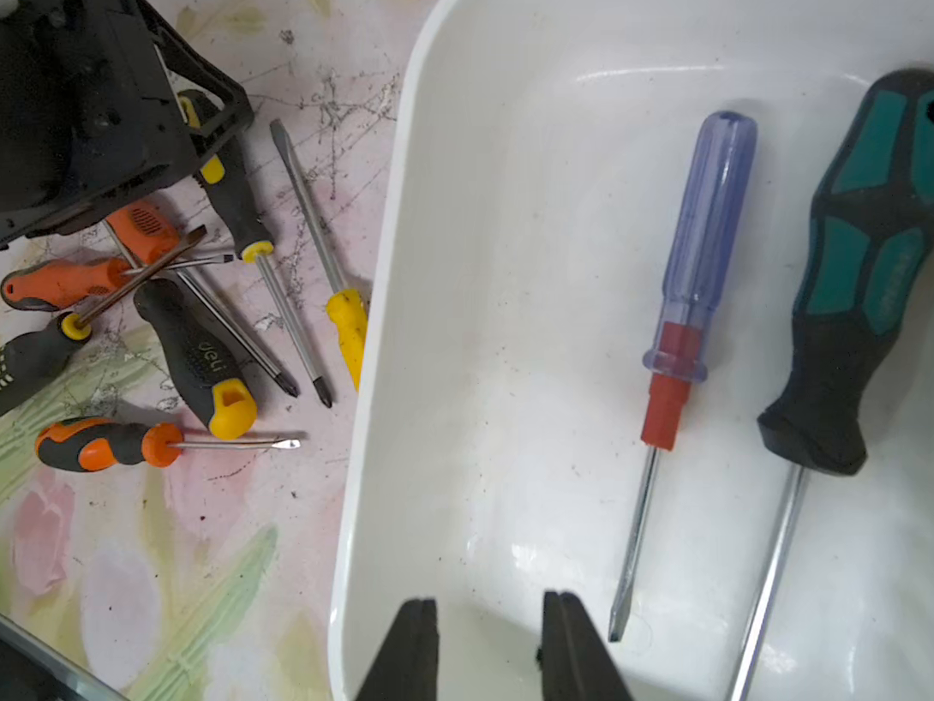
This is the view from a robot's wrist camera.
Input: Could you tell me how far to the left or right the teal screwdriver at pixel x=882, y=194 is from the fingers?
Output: 10.7 cm to the right
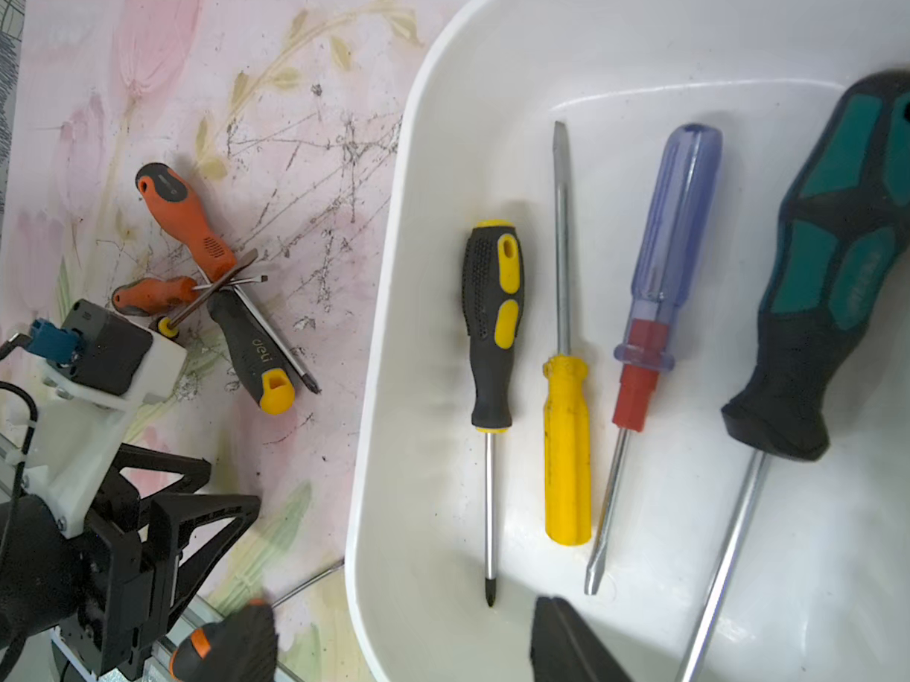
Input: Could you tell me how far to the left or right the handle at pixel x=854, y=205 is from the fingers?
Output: 12.8 cm to the right
